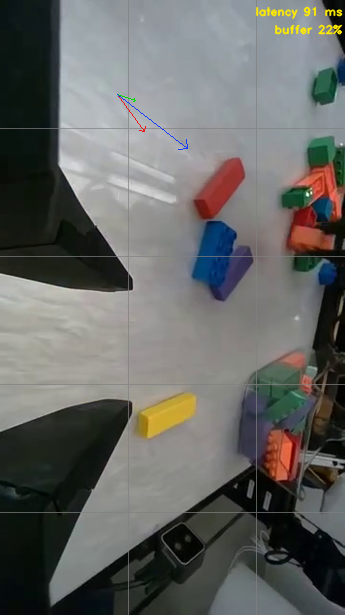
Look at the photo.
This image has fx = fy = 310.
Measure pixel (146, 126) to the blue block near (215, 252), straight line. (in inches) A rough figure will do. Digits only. 5
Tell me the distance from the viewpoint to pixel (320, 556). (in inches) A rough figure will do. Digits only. 26
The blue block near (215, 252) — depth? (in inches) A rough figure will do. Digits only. 13
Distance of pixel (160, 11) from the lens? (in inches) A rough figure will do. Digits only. 10
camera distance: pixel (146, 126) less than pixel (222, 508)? Yes
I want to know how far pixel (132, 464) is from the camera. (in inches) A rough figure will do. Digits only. 13
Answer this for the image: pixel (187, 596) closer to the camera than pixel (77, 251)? No
